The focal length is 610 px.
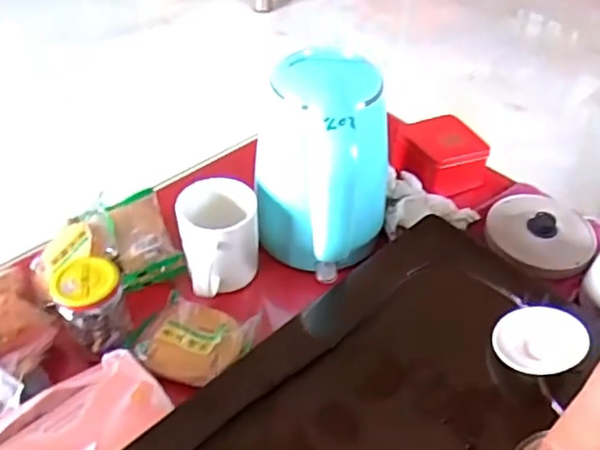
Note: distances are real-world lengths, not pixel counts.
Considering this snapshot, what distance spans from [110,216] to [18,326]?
14.9 cm

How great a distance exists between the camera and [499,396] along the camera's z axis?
1.820 feet

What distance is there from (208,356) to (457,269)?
0.906 ft

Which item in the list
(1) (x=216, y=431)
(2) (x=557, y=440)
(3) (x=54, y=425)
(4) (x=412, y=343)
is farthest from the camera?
(4) (x=412, y=343)

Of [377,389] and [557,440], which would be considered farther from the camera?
[377,389]

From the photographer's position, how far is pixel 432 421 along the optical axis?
532 millimetres

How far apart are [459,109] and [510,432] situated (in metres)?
1.968

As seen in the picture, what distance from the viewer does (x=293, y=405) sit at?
1.761 ft

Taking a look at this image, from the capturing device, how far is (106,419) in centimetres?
49.2

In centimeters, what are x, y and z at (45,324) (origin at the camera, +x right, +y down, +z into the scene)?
(-25.6, 10.1, 62.6)

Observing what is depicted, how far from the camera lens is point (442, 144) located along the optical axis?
789 millimetres

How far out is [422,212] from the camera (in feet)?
2.420

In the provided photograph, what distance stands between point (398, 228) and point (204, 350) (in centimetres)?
28.8

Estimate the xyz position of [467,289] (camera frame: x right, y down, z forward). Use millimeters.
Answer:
(176, 67, 625)

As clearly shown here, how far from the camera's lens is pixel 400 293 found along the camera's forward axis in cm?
61.6

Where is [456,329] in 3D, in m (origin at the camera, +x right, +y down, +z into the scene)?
(0.157, 0.105, 0.596)

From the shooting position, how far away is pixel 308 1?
2281 millimetres

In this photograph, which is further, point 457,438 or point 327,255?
point 327,255

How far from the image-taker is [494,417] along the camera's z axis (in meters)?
0.539

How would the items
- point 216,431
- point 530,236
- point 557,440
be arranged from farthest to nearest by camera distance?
point 530,236, point 216,431, point 557,440

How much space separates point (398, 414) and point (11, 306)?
1.299 feet

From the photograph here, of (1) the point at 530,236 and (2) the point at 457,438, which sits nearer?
(2) the point at 457,438

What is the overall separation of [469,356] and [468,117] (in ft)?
6.398
